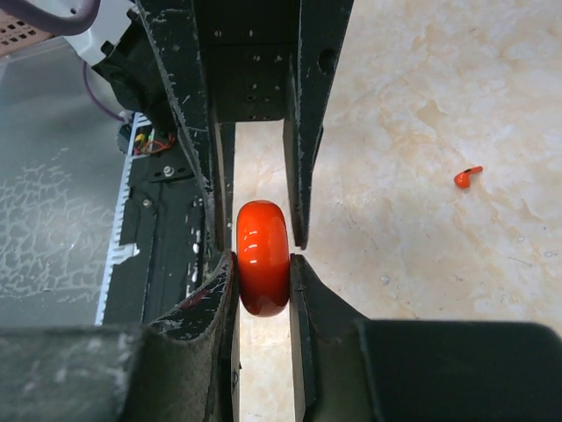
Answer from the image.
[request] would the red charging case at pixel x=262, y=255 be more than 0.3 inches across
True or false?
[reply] true
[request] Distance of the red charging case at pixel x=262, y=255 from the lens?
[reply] 4.9 inches
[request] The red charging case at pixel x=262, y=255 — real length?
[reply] 1.8 inches
